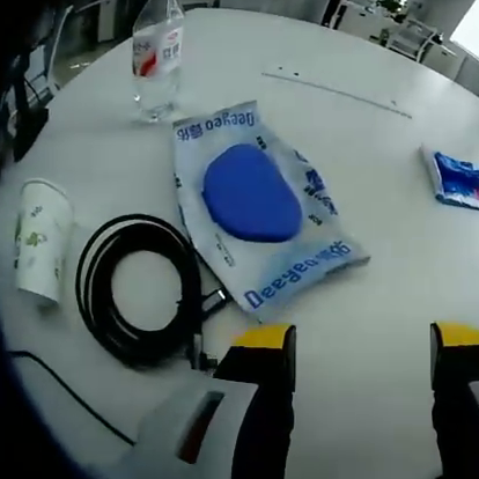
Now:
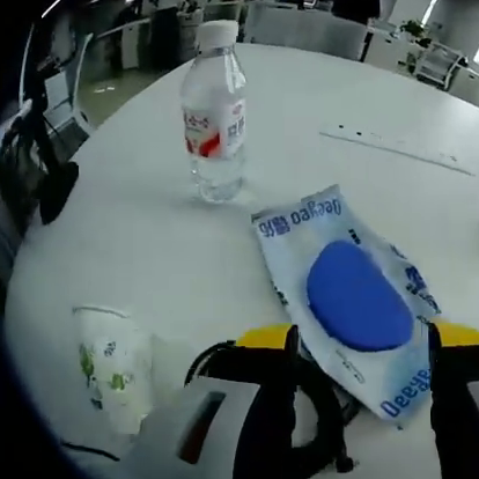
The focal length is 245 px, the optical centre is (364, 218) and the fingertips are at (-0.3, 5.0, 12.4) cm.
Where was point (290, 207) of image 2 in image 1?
[207, 116]
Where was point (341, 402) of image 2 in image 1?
[206, 284]
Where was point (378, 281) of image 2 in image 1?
[275, 180]
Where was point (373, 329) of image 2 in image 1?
[258, 220]
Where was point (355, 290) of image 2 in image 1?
[247, 183]
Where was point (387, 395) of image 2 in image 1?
[255, 285]
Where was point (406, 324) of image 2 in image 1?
[295, 220]
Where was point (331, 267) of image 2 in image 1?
[231, 164]
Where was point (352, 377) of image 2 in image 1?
[221, 259]
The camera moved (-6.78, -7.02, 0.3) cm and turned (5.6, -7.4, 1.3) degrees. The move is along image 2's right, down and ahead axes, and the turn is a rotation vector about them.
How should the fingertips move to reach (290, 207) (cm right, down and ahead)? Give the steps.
In image 1: (207, 116)
Lens distortion: too large to triangulate
Depth by eye ≈ 22.4 cm
Right of the camera ≈ -6.9 cm
Down from the camera ≈ -1.1 cm
Offset = (right, down, depth) - fingertips = (-6.9, -1.1, 22.4) - (-0.3, 5.0, 12.4) = (-6.6, -6.1, 10.0) cm
Would the fingertips close on that exact spot? no
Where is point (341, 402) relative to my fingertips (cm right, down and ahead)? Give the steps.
In image 1: (206, 284)
Lens distortion: too large to triangulate
Depth by eye ≈ 14.4 cm
Right of the camera ≈ -1.7 cm
Down from the camera ≈ 13.6 cm
Offset = (right, down, depth) - fingertips = (-1.7, 13.6, 14.4) - (-0.3, 5.0, 12.4) = (-1.4, 8.6, 2.0) cm
Would the fingertips close on that exact spot? no
